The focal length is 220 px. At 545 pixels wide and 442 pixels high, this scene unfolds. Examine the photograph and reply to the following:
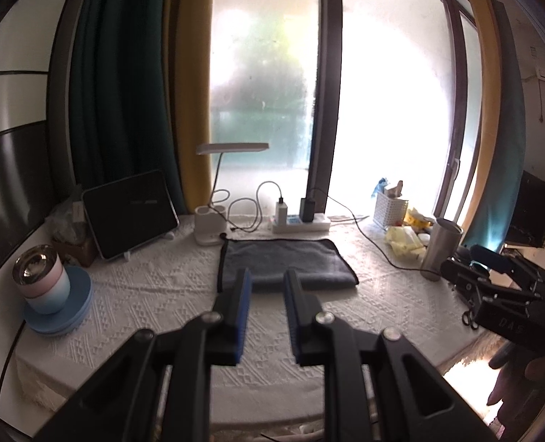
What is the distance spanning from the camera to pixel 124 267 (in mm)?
428

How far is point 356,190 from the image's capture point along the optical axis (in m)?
0.882

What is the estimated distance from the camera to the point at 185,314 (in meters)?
0.353

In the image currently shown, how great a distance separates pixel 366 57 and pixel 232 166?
0.679 meters

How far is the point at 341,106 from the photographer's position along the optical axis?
2.305 feet

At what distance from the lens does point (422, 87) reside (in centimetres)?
69.8

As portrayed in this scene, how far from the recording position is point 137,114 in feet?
1.546

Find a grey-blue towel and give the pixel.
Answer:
(285, 264)

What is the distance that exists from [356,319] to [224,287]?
0.264 metres

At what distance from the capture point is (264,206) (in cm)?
86.4

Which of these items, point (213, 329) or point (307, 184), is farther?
point (307, 184)

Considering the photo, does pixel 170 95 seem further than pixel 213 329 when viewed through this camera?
Yes

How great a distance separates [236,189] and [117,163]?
1.428 feet

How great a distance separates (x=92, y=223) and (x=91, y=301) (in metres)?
0.185

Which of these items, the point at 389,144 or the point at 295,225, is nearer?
the point at 295,225

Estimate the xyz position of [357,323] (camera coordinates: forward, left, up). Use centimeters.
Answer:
(36.3, -16.0, -19.2)

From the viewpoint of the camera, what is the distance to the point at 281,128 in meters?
0.735

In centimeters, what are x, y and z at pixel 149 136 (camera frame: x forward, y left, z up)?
(50.2, 33.1, 22.9)
